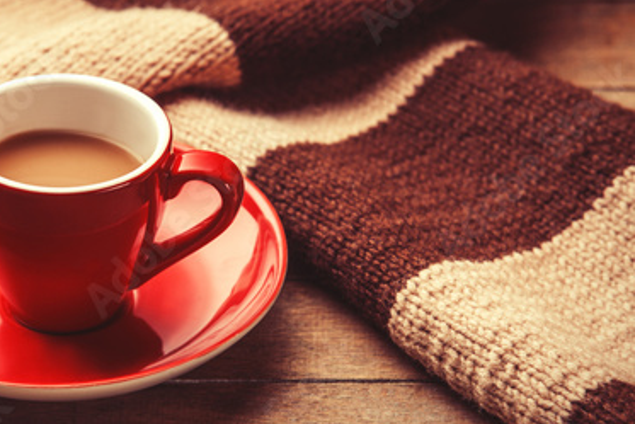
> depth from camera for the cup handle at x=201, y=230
0.373 metres
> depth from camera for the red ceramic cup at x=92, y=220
0.348 metres
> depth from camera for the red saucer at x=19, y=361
0.362 metres
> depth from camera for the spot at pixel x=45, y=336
0.375 metres
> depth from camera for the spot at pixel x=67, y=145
0.381 metres
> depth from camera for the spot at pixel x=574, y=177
0.435 metres
